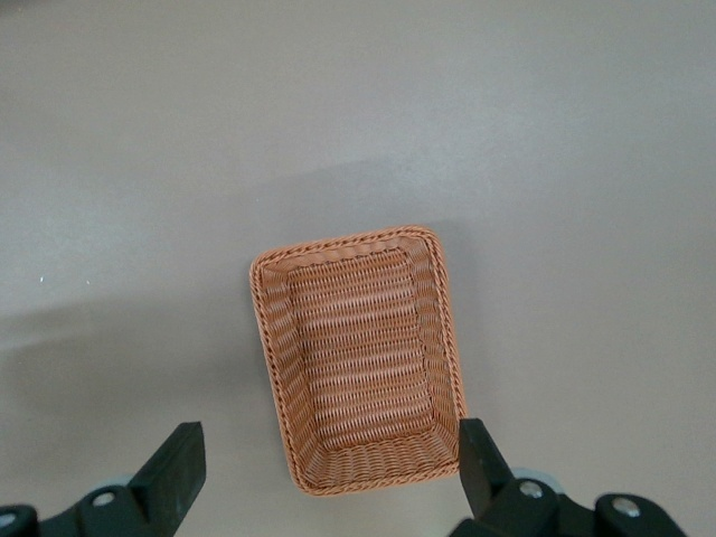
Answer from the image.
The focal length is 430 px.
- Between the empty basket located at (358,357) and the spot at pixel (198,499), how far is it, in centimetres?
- About 32.8 centimetres.
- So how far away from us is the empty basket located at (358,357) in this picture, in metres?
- About 0.612 metres.
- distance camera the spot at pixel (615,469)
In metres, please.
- About 0.632 metres.
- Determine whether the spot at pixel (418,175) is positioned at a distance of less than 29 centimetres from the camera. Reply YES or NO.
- NO.
